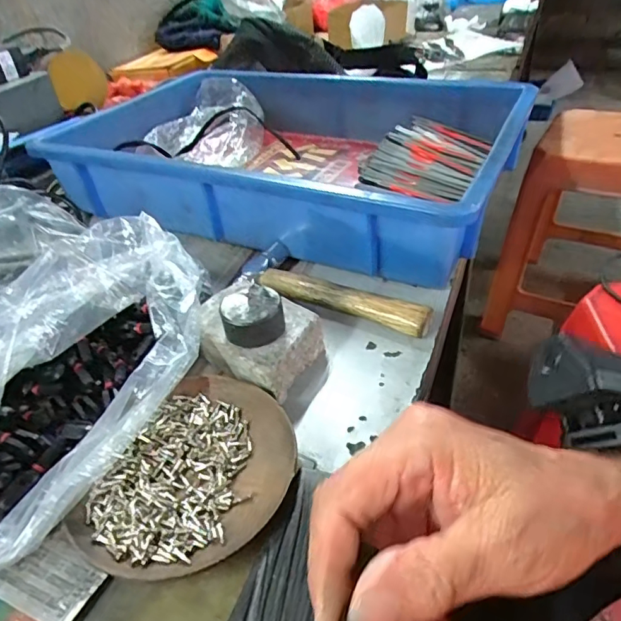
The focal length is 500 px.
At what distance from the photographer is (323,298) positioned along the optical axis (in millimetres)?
363

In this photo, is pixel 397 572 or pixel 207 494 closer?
pixel 397 572

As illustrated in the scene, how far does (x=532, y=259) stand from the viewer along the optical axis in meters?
1.526

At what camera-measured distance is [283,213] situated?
1.280 ft

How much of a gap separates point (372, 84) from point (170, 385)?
1.432 feet

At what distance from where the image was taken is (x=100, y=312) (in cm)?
32.2

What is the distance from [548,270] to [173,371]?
4.855 feet

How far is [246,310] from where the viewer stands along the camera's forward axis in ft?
0.983

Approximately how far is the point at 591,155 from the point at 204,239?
0.880 m

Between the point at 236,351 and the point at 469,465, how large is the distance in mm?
169

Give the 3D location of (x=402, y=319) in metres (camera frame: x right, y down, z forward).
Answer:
(0.062, 0.006, 0.336)

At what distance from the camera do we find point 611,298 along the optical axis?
565 millimetres

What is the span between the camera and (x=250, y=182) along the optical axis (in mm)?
380

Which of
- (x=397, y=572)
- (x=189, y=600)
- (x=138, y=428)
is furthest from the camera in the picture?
(x=138, y=428)

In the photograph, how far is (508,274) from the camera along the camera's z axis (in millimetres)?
1334

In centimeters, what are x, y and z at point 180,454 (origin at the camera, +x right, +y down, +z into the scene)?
(-6.9, 7.7, 26.7)

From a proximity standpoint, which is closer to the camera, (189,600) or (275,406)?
(189,600)

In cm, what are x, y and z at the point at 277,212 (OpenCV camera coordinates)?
(-2.6, -7.7, 39.2)

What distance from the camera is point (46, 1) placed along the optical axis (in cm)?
68.4

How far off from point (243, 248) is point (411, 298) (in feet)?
0.511

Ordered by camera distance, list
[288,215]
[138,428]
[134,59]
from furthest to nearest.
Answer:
[134,59] → [288,215] → [138,428]

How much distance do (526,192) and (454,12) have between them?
430mm

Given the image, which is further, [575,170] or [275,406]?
[575,170]
